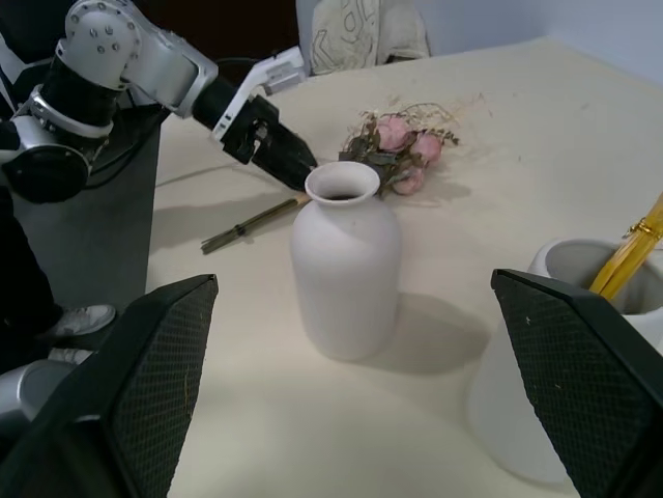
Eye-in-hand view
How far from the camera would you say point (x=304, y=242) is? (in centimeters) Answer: I'd estimate 25.9cm.
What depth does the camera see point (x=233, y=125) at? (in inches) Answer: Estimated at 14.7in.
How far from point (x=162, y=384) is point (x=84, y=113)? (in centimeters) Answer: It's about 36.9cm.
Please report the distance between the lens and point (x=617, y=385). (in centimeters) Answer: Roughly 6.1cm.
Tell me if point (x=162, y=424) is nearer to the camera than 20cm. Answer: Yes
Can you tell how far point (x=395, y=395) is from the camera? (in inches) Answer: Roughly 11.2in from the viewpoint.
